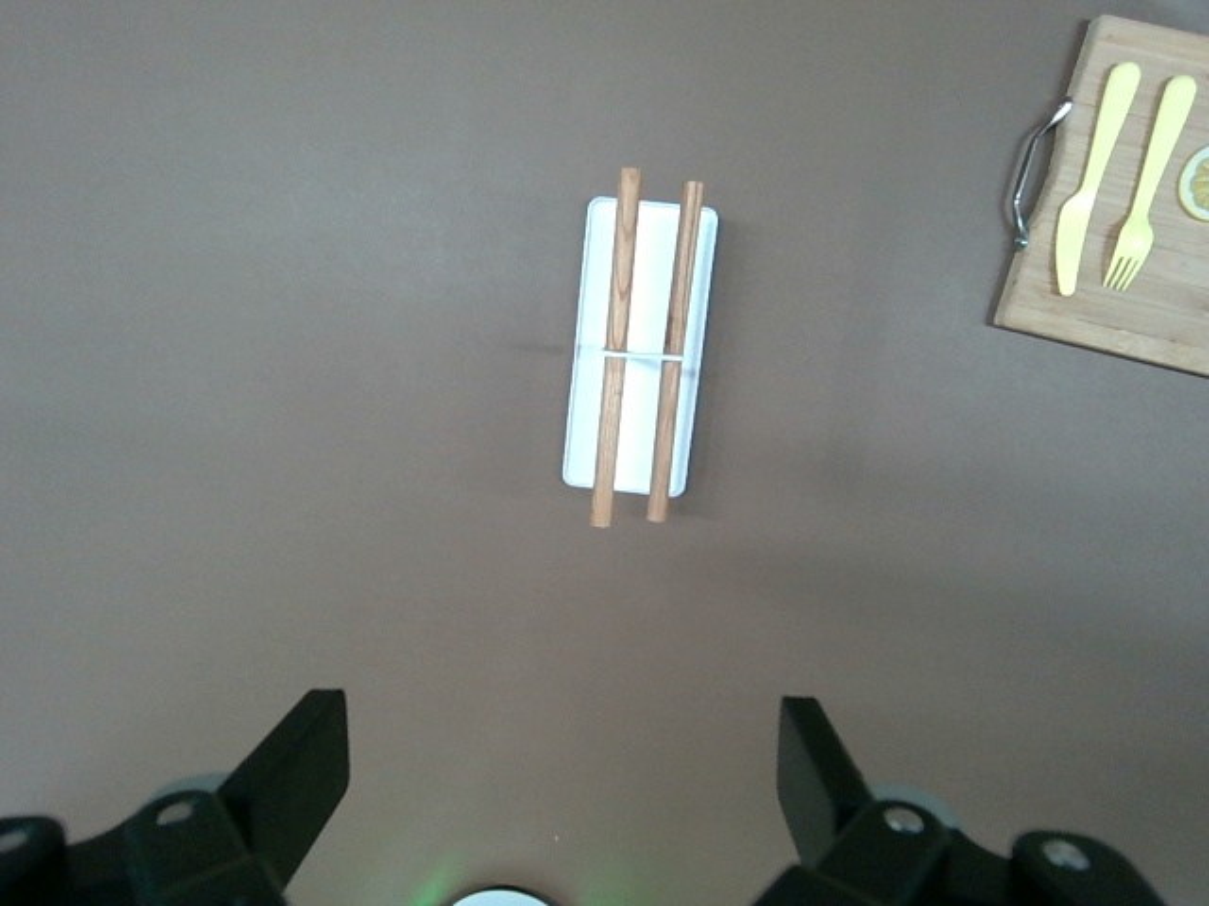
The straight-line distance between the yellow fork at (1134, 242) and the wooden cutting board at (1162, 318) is sixty-seven millimetres.
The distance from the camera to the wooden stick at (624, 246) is four hundred eighty-two millimetres.
